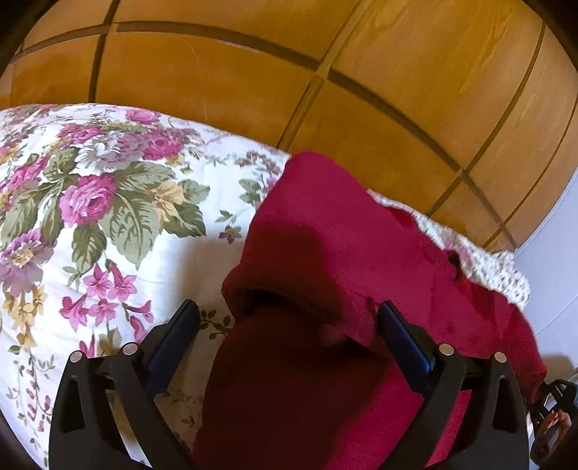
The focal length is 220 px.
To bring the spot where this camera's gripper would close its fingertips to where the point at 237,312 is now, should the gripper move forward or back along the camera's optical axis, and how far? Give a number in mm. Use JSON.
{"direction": "back", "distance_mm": 22}

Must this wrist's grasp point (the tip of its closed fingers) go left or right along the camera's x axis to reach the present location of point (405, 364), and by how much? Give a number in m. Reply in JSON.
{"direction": "right", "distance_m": 0.050}

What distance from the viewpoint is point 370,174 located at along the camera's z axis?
1.284ft

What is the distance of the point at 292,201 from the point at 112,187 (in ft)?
0.449

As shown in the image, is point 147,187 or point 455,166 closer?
point 147,187

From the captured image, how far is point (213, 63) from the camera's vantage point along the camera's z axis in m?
0.235

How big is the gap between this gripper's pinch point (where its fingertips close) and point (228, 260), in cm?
4.5

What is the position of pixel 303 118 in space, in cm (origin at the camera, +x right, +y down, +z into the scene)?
(2.2, -19.4, 31.4)

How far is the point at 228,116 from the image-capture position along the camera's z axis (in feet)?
0.992

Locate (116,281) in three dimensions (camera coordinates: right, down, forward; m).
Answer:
(-0.097, 0.023, 0.096)

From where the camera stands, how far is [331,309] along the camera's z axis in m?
0.096

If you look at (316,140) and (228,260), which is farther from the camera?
(316,140)

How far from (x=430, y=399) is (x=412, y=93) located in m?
0.408

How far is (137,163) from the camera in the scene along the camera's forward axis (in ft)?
0.488

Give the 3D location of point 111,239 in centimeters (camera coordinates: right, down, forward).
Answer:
(-11.2, -0.1, 10.7)

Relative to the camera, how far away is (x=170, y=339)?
7.5 centimetres

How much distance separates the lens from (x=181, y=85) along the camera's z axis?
25.1 cm

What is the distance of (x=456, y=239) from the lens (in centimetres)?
42.4

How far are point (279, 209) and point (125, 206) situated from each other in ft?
0.356

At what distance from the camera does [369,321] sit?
0.106m

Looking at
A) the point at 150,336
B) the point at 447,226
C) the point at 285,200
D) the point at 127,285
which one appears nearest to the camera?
the point at 150,336

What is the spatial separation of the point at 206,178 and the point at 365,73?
0.287m

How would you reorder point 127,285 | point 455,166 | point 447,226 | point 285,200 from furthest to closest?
1. point 447,226
2. point 455,166
3. point 285,200
4. point 127,285

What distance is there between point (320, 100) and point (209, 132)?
0.175 m

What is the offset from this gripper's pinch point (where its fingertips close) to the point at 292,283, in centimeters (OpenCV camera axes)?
(0.2, -1.7, -3.4)

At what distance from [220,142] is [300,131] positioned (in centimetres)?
14.6

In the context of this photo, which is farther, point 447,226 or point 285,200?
point 447,226
